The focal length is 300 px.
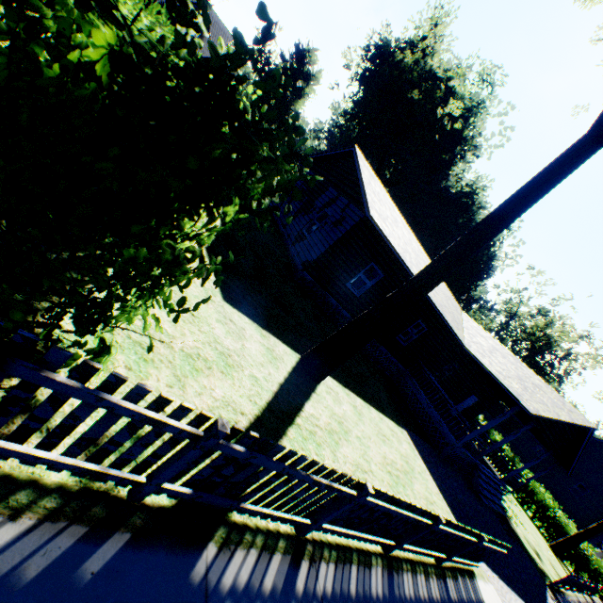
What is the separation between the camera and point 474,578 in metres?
7.83

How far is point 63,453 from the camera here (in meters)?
2.44

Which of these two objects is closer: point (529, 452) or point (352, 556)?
point (352, 556)

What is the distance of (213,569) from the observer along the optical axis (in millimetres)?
2969

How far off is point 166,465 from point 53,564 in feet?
2.91

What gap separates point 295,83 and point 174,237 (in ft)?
255

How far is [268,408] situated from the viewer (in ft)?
19.1

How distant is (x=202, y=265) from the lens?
6.56ft

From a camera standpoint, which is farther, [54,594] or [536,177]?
[536,177]

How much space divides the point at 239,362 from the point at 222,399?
1.24 metres

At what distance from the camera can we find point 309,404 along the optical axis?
7.31m

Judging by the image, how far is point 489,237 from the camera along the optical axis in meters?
7.50

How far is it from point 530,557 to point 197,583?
2130 centimetres

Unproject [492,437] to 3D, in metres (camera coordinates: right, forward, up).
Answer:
(20.27, 32.03, -14.46)

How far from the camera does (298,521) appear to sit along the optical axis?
4.05 m

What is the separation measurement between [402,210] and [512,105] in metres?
18.5

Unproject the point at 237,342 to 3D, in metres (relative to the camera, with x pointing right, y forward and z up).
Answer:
(-1.39, 6.59, -0.90)

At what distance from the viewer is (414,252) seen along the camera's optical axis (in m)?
16.0

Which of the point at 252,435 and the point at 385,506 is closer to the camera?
the point at 252,435

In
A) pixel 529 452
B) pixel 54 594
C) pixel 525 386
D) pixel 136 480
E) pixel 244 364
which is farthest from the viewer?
pixel 529 452

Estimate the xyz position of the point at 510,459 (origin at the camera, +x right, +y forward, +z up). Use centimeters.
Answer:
(2079, 3003, -1572)

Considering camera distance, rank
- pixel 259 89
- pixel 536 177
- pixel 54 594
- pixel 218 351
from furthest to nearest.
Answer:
pixel 536 177, pixel 218 351, pixel 54 594, pixel 259 89

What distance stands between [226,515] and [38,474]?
2.03 meters
